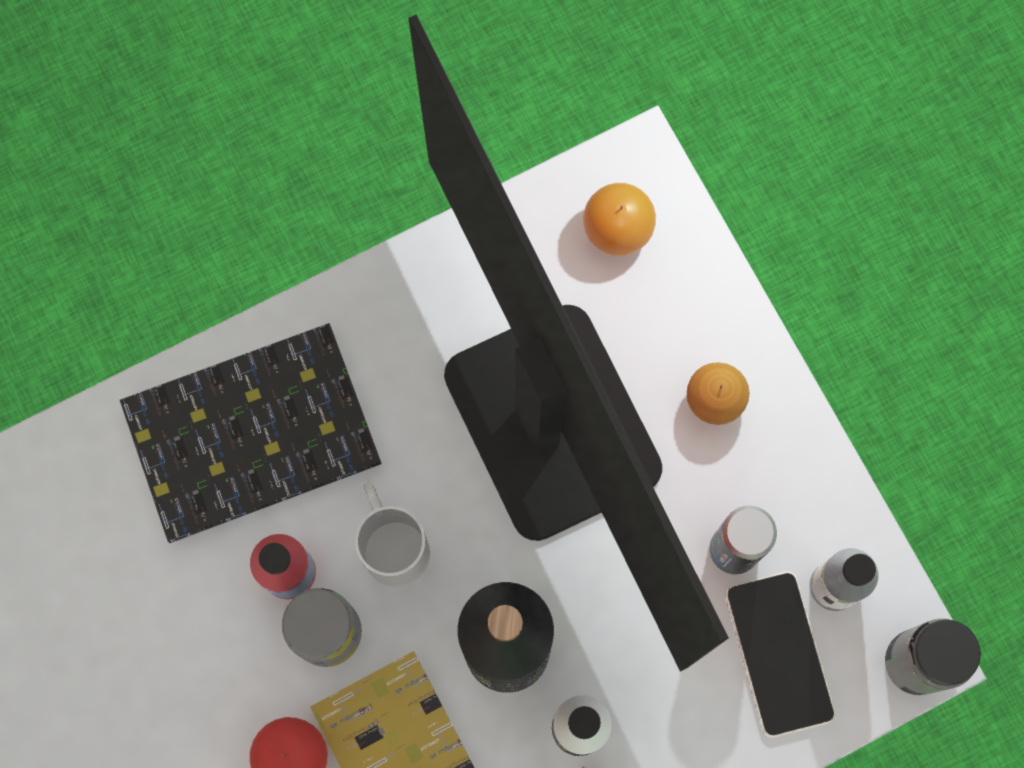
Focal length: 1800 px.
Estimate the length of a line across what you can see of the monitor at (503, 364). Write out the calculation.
Real size ≈ 16.9 cm
Edge pixels: (450, 391), (591, 321)
Size in the image = sqrt((591 - 450)^2 + (391 - 321)^2) = 157 px
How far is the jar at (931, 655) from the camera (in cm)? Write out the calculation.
Real size ≈ 6.5 cm
Edge pixels: (921, 624), (943, 689)
Size in the image = sqrt((943 - 921)^2 + (689 - 624)^2) = 69 px
Depth = focal length * real size / size in the image = 1800 * 6.5 / 69 = 169.6 cm
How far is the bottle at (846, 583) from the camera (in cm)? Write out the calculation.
Real size ≈ 5.0 cm
Edge pixels: (829, 558), (858, 601)
Size in the image = sqrt((858 - 829)^2 + (601 - 558)^2) = 52 px
Depth = focal length * real size / size in the image = 1800 * 5.0 / 52 = 173.1 cm
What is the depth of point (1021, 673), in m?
2.480
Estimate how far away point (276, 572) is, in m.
1.767
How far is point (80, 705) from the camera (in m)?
1.854
